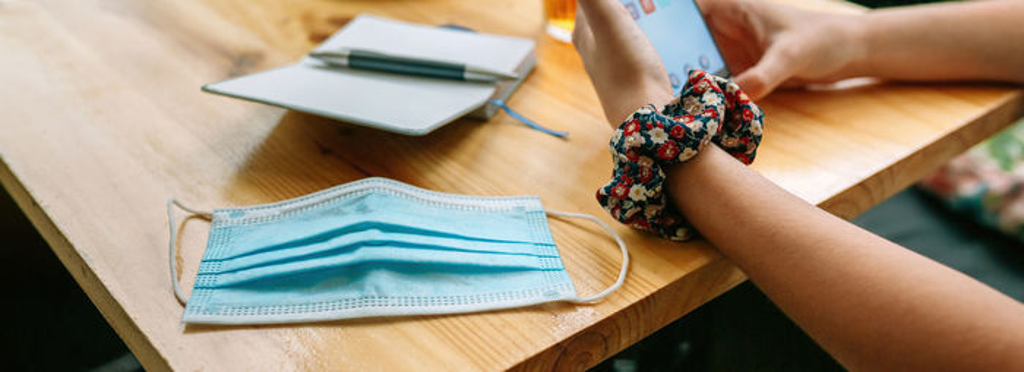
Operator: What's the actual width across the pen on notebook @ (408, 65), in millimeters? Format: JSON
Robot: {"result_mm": 11}
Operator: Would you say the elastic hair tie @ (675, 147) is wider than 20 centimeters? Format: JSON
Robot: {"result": false}
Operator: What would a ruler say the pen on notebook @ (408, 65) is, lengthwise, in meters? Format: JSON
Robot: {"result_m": 0.134}
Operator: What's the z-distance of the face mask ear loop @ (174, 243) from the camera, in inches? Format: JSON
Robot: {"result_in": 17.8}
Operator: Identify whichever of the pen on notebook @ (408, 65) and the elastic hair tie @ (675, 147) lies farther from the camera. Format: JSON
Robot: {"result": "pen on notebook"}
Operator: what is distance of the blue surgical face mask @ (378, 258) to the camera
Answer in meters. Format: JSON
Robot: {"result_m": 0.430}
